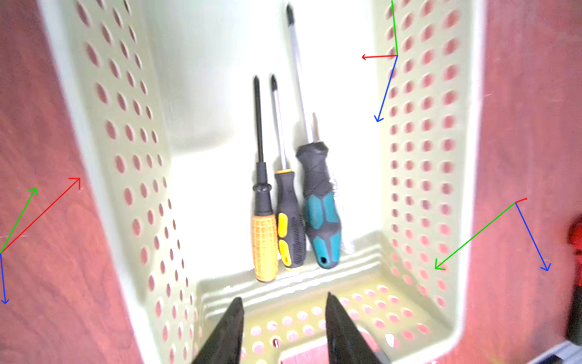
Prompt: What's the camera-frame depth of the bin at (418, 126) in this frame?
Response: 160 mm

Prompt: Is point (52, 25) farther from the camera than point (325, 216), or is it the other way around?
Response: Point (325, 216)

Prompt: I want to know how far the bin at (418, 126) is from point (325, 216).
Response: 99 mm

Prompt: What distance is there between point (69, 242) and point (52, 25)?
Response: 150 mm

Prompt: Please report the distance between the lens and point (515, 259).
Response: 294 mm

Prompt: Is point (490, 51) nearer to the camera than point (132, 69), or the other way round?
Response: Point (132, 69)

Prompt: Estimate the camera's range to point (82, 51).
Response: 92 mm

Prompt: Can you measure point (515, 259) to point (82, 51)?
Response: 493 mm

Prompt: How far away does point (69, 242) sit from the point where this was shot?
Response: 160 mm

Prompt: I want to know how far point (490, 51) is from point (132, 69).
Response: 347 mm

